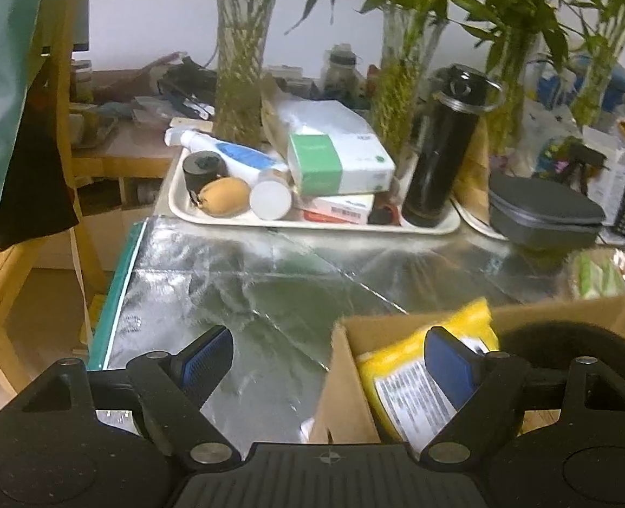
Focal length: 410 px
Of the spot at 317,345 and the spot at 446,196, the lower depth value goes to the spot at 317,345.
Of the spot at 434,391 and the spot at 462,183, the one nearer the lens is the spot at 434,391.
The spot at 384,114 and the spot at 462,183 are 171 mm apart.
